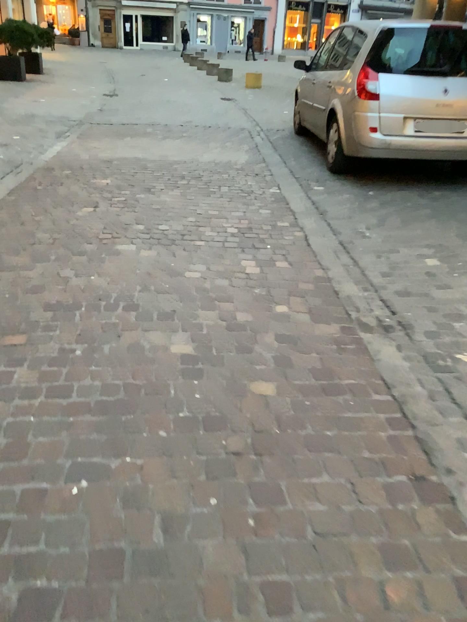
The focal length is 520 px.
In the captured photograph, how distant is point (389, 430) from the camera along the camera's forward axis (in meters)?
1.96

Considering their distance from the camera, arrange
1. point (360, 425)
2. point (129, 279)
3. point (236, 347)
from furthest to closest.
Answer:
point (129, 279) → point (236, 347) → point (360, 425)

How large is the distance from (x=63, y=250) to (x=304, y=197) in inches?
92.7

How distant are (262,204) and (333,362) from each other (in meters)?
2.51

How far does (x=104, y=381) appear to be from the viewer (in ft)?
7.08

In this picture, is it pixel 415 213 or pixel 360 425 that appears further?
pixel 415 213

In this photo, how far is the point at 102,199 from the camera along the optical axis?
180 inches

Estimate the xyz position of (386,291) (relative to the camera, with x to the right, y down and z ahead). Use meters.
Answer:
(0.91, -0.07, 3.07)

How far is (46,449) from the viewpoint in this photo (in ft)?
5.85

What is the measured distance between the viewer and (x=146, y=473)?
5.57ft

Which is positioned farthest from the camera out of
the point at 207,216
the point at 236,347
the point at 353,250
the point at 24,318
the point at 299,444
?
the point at 207,216

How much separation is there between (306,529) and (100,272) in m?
2.11

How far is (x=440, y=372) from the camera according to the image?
2.34 metres

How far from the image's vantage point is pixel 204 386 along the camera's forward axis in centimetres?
215

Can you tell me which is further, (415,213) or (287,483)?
(415,213)

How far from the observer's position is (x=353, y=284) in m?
3.15

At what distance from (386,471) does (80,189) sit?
3999 mm

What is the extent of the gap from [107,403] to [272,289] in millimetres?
1331

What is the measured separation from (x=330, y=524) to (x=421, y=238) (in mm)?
2889

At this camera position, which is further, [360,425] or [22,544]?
[360,425]

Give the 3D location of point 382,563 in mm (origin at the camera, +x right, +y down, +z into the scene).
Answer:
(414, 720, 1436)

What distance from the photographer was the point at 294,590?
1350 millimetres

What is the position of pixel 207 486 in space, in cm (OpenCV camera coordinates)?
(-8, 58, 166)
